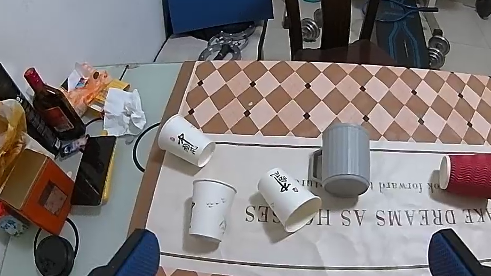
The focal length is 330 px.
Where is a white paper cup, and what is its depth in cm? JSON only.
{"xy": [290, 200], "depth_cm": 43.2}
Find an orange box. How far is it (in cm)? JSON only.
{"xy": [36, 188], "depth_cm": 38.3}
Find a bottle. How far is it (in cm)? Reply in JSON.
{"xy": [50, 102], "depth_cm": 47.9}
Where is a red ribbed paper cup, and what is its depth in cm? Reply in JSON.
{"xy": [465, 174], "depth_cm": 45.4}
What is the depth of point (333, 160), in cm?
47.2
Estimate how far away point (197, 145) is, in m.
0.499
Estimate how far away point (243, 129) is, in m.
0.575
